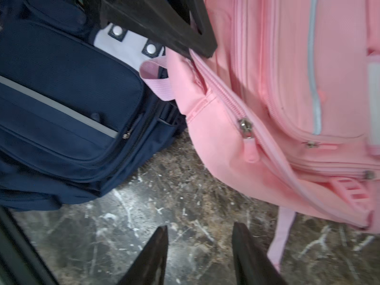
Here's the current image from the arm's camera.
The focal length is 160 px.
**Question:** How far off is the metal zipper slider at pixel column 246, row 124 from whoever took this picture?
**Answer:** 4.9 inches

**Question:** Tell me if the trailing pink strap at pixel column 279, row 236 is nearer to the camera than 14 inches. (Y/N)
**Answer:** Y

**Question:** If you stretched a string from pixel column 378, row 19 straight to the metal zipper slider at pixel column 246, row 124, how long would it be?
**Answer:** 9.8 inches

